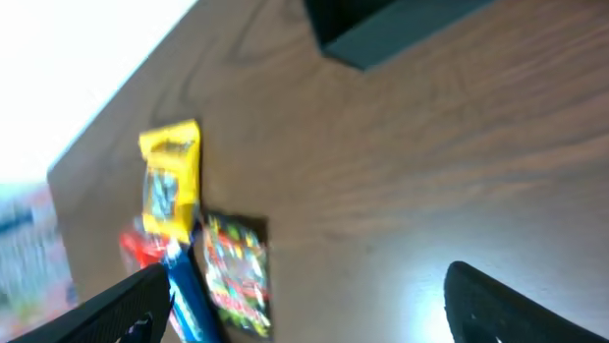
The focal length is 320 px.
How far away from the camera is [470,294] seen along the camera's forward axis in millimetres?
82

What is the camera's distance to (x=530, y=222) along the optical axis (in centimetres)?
23.9

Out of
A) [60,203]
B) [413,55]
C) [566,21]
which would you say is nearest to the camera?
[566,21]

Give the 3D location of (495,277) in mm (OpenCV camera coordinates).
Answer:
(155, 86, 257)

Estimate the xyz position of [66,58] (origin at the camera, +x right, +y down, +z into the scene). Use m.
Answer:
(-0.356, -0.169, 0.469)

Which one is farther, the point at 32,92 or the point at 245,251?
the point at 32,92

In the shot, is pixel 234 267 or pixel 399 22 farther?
pixel 234 267

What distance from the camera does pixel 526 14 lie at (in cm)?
22.7

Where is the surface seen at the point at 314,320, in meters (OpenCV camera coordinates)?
(0.012, 0.172, 0.367)

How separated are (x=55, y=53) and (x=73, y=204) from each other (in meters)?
0.404

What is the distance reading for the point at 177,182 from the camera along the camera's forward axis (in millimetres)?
429

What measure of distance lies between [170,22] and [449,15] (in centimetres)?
38.8

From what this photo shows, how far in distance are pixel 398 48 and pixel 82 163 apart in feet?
2.273

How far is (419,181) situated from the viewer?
0.927 ft

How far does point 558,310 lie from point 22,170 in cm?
105.2

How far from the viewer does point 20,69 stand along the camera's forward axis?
46.7 centimetres

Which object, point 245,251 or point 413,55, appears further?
point 245,251

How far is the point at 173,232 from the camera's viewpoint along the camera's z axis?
43.7cm

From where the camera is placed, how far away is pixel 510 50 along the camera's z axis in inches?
9.25

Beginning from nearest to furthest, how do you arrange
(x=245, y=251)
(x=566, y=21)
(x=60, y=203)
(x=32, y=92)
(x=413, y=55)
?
1. (x=566, y=21)
2. (x=413, y=55)
3. (x=245, y=251)
4. (x=32, y=92)
5. (x=60, y=203)

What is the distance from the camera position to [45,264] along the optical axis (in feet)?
3.146

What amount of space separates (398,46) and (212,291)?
1.304 ft

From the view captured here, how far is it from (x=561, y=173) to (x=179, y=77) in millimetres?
453
